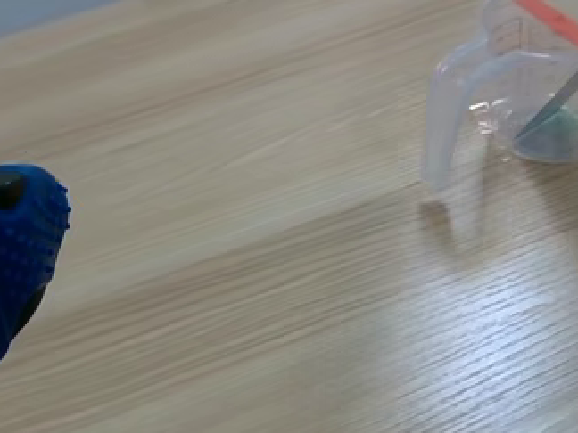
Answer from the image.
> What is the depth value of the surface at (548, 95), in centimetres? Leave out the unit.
38.1
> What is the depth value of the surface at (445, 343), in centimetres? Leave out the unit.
35.1
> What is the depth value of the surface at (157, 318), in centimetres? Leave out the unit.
39.3
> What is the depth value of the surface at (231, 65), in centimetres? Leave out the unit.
57.2
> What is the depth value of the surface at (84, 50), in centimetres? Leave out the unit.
63.3
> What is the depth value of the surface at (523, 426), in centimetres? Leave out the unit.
31.4
